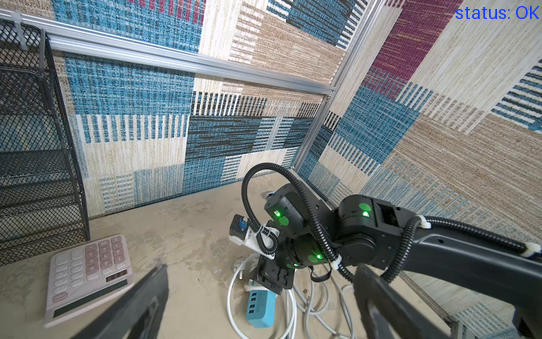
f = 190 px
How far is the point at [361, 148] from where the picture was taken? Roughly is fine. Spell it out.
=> twenty-nine inches
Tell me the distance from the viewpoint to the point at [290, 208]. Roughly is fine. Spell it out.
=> ten inches
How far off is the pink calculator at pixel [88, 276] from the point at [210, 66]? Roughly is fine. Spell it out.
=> eighteen inches
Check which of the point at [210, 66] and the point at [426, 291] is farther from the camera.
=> the point at [426, 291]
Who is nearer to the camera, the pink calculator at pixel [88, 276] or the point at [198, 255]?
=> the pink calculator at pixel [88, 276]
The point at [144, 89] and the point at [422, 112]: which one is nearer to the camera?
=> the point at [144, 89]
